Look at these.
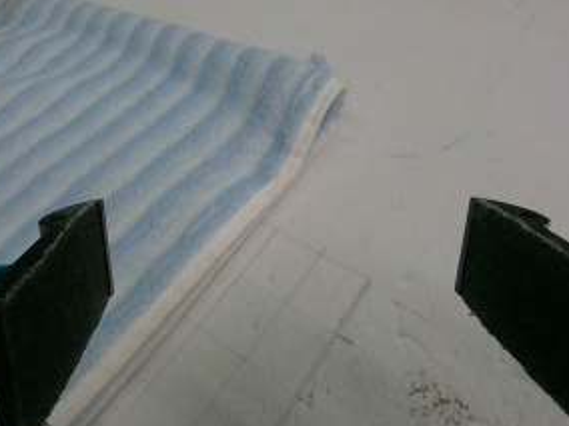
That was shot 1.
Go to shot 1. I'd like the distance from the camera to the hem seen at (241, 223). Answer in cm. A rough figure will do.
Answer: About 17 cm.
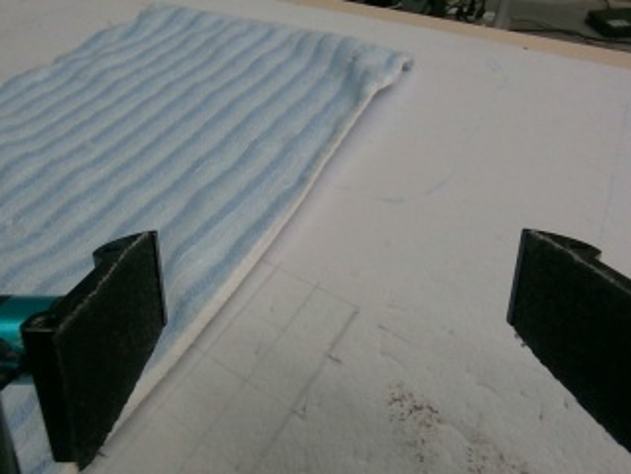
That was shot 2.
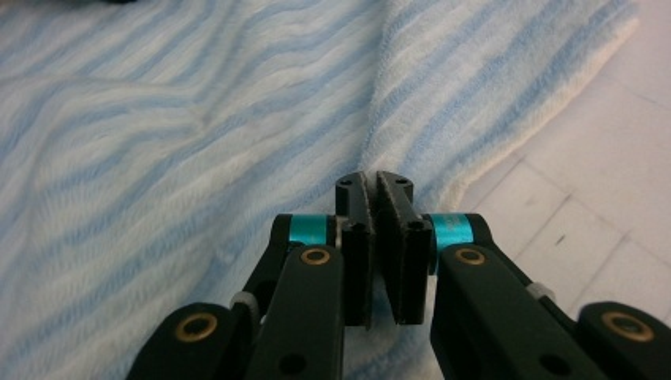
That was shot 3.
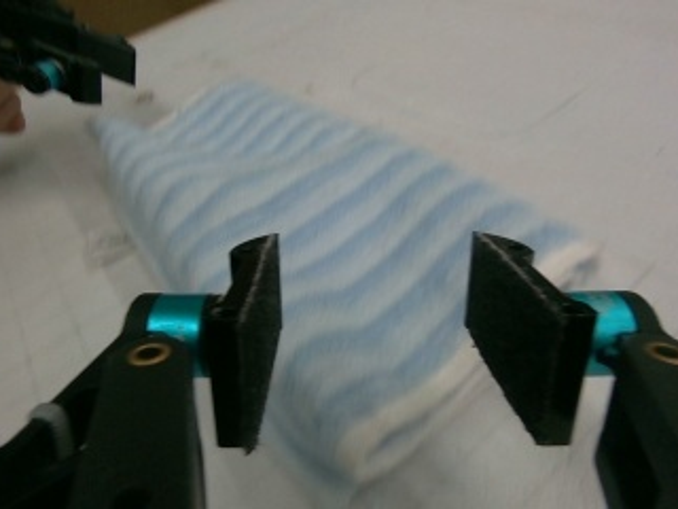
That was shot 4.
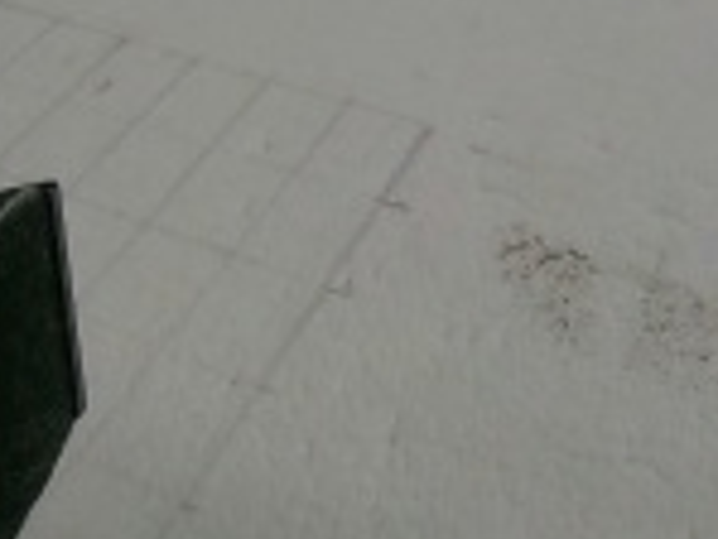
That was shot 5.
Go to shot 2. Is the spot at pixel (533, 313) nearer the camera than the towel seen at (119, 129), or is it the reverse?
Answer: The spot at pixel (533, 313) is nearer the lens.
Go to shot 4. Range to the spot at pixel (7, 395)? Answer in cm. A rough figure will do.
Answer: Estimated at 19 cm.
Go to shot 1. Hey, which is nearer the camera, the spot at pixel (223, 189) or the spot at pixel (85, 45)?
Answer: the spot at pixel (223, 189)
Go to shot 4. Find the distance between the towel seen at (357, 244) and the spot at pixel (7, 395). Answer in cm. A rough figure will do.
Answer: 16 cm
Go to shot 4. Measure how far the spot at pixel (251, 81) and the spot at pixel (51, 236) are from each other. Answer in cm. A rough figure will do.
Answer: They're about 19 cm apart.
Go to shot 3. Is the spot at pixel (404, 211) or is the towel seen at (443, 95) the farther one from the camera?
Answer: The towel seen at (443, 95) is the more distant one.
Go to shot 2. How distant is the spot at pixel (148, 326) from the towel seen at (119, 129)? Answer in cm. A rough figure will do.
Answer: Somewhere around 21 cm.
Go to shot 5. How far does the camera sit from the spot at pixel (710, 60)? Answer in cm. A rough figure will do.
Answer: Approximately 23 cm.
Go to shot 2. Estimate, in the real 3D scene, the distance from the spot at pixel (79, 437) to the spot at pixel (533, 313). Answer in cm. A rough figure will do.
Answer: It's about 9 cm.
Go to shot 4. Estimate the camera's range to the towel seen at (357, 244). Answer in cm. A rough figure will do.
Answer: 21 cm or so.
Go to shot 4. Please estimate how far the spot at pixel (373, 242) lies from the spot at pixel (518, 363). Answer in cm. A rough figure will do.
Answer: The distance is about 13 cm.
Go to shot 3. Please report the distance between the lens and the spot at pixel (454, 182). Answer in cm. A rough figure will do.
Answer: About 10 cm.
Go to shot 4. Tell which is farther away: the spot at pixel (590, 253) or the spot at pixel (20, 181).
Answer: The spot at pixel (20, 181), by depth.
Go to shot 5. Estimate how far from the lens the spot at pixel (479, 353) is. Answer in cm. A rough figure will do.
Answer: Depth: 18 cm.
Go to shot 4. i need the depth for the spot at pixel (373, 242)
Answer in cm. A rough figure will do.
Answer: The depth is 21 cm.
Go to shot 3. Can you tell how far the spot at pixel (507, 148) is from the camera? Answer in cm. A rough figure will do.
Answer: I'd estimate 11 cm.
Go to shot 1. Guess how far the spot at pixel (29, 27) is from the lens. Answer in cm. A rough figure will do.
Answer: Somewhere near 28 cm.
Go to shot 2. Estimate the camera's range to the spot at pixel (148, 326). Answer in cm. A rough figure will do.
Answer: Maybe 9 cm.
